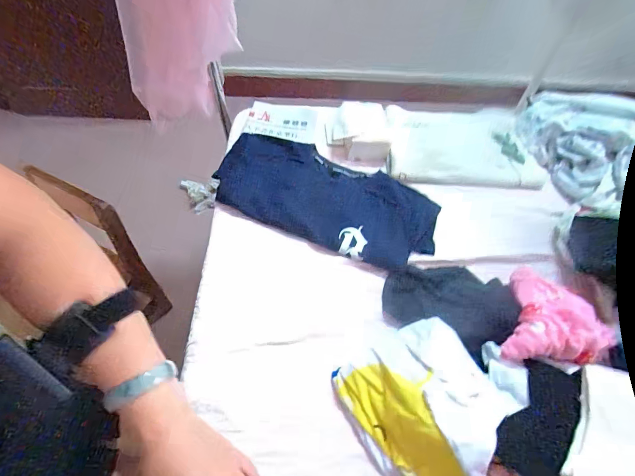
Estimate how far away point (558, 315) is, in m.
0.474
